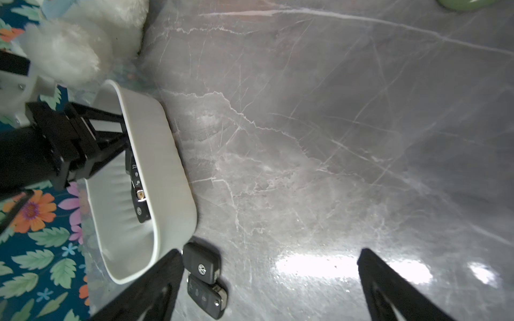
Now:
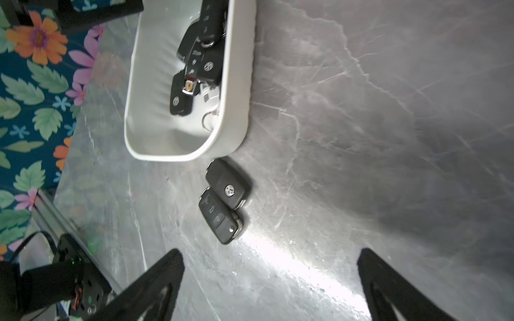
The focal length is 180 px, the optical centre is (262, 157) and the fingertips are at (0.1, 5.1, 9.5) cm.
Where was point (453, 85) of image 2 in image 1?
[309, 102]
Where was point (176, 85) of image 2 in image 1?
[134, 197]
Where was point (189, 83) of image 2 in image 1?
[140, 191]
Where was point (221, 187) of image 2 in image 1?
[195, 269]
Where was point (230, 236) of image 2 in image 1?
[219, 309]
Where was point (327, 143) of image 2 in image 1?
[252, 190]
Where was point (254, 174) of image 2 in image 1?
[217, 242]
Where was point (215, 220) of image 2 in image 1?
[202, 301]
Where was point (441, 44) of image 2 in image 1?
[287, 74]
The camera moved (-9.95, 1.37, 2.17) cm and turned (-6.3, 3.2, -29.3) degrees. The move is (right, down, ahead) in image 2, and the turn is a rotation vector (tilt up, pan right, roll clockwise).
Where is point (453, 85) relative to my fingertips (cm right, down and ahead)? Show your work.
In image 1: (309, 102)
Lens distortion: small
With the camera's turn undone = (309, 102) rotated by (6.3, -3.2, 29.3) degrees = (326, 110)
Disparity in x = 326 − 453 = -127 px
Pixels from centre = 326 − 262 = 64 px
Depth = (focal length × move right − pixels from centre × move ahead) / disparity = (180 × (-9.95) − 64 × 2.17) / (-127) = (-1791 − 138.88) / (-127) = -1929.88 / (-127) = 15.2 cm
Right of the camera ≈ 16.1 cm
Down from the camera ≈ -5.7 cm
From the fingertips = (right, down, depth) − fingertips = (16.1, -5.7, 15.2) − (0.1, 5.1, 9.5) = (16.0, -10.8, 5.7) cm
Between the fingers? no
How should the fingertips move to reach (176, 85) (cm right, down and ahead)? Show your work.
In image 1: (134, 197)
Lens distortion: small
With the camera's turn undone = (134, 197) rotated by (6.3, -3.2, 29.3) degrees = (120, 106)
Disparity in x = 120 − 176 = -56 px
Pixels from centre = 120 − 262 = -142 px
Depth = (focal length × move right − pixels from centre × move ahead) / disparity = (180 × (-9.95) − (-142) × 2.17) / (-56) = (-1791 − (-308.14)) / (-56) = -1482.86 / (-56) = 26.5 cm
Right of the camera ≈ -12.7 cm
Down from the camera ≈ -9.8 cm
From the fingertips = (right, down, depth) − fingertips = (-12.7, -9.8, 26.5) − (0.1, 5.1, 9.5) = (-12.8, -14.9, 17.0) cm
Between the fingers? no
